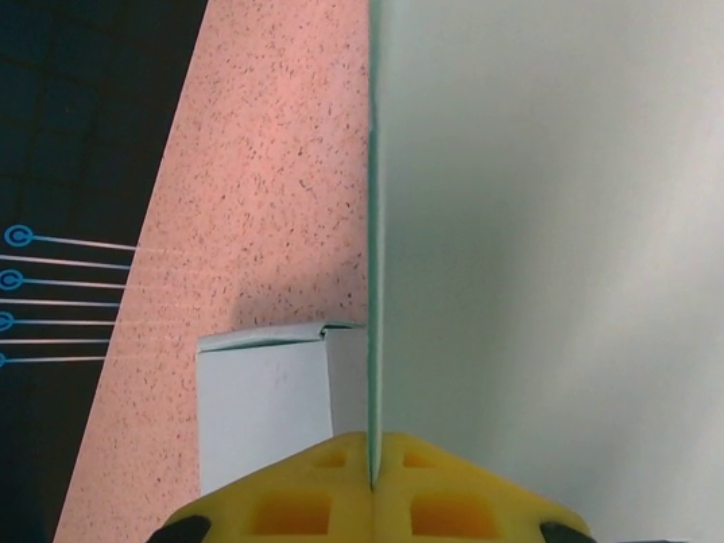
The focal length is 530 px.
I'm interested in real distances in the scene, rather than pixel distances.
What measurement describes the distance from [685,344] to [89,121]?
39.0 cm

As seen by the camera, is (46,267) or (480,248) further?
(46,267)

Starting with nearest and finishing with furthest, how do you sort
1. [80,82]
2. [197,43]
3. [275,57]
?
[275,57] → [80,82] → [197,43]

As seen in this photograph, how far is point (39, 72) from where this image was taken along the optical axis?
345mm

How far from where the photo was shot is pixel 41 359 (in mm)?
440

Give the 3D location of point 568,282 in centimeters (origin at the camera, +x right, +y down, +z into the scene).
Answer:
(6.3, 0.3, 16.0)

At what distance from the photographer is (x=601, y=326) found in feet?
0.524

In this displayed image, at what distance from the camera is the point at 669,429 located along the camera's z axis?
15.2cm

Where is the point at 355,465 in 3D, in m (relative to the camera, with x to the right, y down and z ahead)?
(-0.001, 0.029, 0.078)

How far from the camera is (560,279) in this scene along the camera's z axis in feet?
0.526

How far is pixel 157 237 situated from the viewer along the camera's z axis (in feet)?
1.364

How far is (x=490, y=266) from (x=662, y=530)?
92 millimetres

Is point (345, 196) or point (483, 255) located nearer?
point (483, 255)

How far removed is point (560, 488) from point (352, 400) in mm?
84

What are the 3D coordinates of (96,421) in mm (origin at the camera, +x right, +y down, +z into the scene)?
(-243, 137, 479)

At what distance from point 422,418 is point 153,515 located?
1.025ft

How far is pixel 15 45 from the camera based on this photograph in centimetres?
33.1

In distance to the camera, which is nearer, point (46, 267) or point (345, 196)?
point (345, 196)

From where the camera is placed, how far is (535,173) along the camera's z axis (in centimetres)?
16.2

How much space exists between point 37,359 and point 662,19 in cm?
48.3

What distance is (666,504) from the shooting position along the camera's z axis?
0.495 feet

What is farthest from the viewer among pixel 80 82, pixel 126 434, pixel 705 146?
pixel 126 434

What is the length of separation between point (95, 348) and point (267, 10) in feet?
1.059
